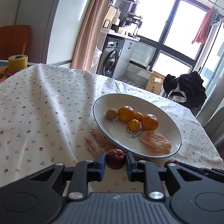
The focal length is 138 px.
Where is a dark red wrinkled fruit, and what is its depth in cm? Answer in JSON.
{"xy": [115, 158], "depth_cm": 13.0}
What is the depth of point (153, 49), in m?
2.483
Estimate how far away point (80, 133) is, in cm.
25.7
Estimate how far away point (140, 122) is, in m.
0.337
